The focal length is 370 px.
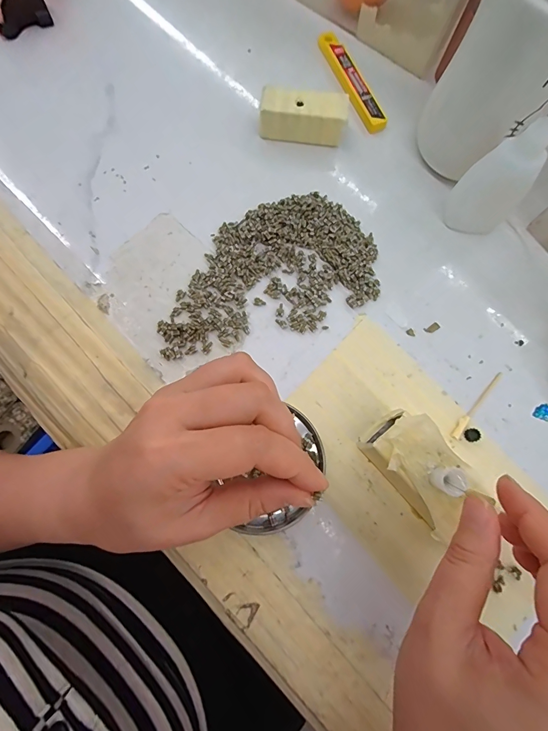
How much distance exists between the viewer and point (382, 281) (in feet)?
0.885

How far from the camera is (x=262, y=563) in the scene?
0.725ft

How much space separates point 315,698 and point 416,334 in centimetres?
22.9

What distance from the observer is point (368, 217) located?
0.927ft

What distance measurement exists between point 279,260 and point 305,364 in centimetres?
8.0

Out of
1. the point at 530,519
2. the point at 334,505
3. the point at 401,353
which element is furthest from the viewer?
the point at 401,353

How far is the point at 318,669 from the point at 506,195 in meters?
0.321

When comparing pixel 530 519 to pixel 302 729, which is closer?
pixel 530 519

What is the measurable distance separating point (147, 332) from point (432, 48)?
32.0cm

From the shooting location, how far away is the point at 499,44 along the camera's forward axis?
21.3cm

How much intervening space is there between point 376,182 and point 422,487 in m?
0.232

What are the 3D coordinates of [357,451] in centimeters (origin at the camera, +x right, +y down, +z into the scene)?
(5.4, 5.6, 23.9)

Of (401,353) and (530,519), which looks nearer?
(530,519)

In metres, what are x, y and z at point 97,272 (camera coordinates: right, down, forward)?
(-0.126, -0.067, 0.263)

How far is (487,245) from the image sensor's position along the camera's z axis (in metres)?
0.280

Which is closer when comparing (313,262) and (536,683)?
(536,683)

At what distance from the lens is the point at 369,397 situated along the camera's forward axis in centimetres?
24.9

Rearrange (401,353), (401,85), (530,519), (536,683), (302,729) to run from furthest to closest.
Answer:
(302,729) > (401,85) > (401,353) > (530,519) > (536,683)

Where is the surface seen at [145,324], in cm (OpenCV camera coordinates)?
(-8.9, -2.8, 25.4)

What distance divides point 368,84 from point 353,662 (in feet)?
1.364

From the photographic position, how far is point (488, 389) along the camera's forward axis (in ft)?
0.833

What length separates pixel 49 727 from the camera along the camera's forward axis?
182 mm

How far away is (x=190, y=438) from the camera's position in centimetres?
14.9
